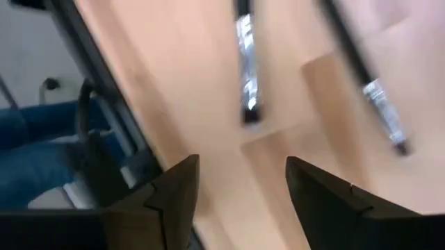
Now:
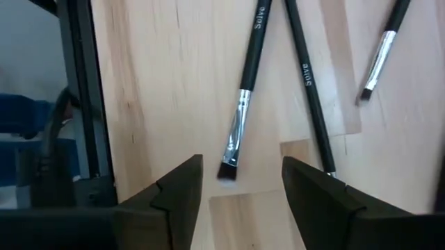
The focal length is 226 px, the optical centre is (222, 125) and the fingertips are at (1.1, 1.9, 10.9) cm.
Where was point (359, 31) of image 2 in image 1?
out of view
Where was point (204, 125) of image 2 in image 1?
[212, 76]
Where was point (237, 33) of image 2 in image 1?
out of view
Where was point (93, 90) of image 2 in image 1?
[103, 74]
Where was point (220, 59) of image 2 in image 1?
out of view
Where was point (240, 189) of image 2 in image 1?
[269, 129]
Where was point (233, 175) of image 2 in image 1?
[257, 117]
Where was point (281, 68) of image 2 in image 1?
out of view
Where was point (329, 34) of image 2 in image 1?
out of view
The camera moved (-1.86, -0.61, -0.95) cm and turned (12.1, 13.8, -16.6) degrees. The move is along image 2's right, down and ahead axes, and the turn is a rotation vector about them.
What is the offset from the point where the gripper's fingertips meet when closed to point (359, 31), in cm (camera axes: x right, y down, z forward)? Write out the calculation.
Same point in image 1: out of view, so can't triangulate
Estimated depth: about 11.8 cm
Right of the camera: about 7.3 cm
Down from the camera: about -5.0 cm
From the fingertips = (right, down, depth) - fingertips = (7.3, -5.0, 11.8) - (1.1, 1.9, 10.9) = (6.2, -6.9, 0.9) cm
Would the fingertips close on that exact spot? no
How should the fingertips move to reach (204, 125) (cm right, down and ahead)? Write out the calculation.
Same point in image 1: (212, 76)
Lens distortion: small
With the camera's turn undone = (212, 76) rotated by (-12.1, -13.8, 16.6) degrees = (165, 114)
Disparity in x = 165 - 204 = -39 px
Pixels from centre = 165 - 222 = -57 px
Depth = (focal length * move right - pixels from centre * move ahead) / disparity = (226 * (-1.86) - (-57) * (-0.95)) / (-39) = (-420.36 - 54.15) / (-39) = -474.51 / (-39) = 12.2 cm
Right of the camera = (x - centre x) * depth / focal length = (204 - 222) * 12.2 / 226 = -1.0 cm
Down from the camera = (y - centre y) * depth / focal length = (125 - 125) * 12.2 / 226 = 0.0 cm
From the fingertips = (right, down, depth) - fingertips = (-1.0, 0.0, 12.2) - (1.1, 1.9, 10.9) = (-2.1, -1.9, 1.3) cm
Would the fingertips close on that exact spot? no
